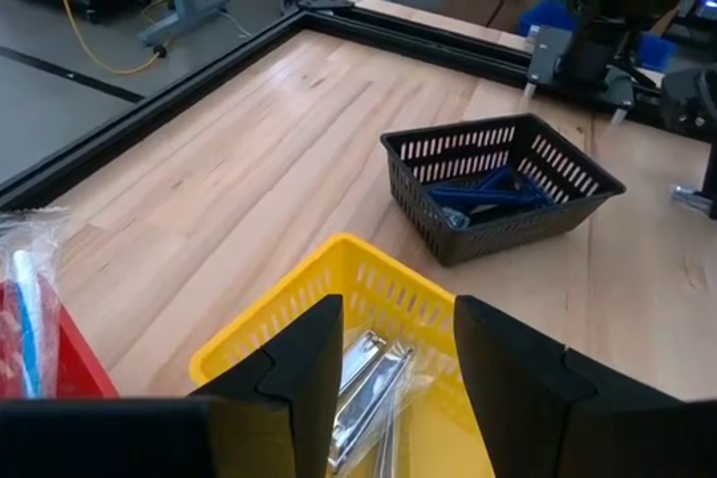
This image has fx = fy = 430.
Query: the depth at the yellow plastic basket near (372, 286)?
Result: 24.7 cm.
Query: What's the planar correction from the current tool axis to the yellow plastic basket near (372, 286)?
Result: 0.5 cm to the left; 5.2 cm down.
